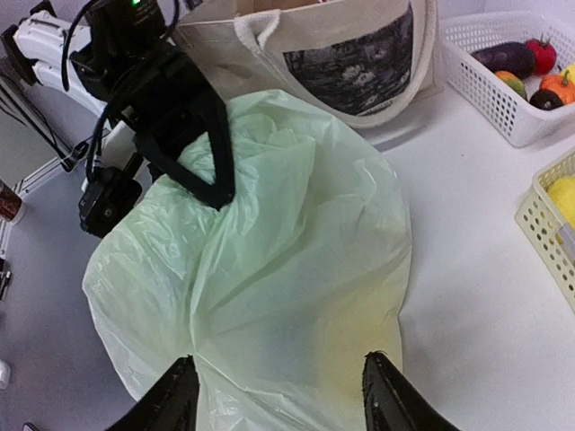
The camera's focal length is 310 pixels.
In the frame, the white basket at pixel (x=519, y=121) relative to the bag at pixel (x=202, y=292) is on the right.
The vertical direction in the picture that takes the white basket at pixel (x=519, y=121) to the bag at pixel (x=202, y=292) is down.
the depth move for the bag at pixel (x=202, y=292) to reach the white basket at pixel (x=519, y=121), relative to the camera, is farther
